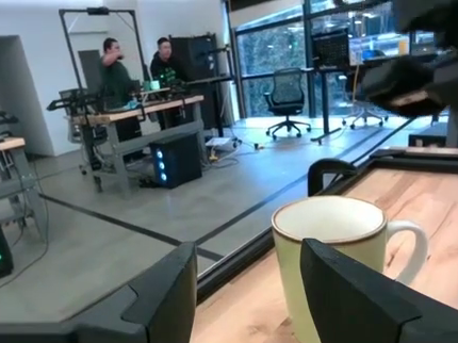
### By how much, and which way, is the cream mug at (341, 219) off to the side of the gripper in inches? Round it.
Probably 4 inches to the right.

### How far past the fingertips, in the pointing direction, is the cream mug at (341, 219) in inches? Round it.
The cream mug at (341, 219): 6 inches.

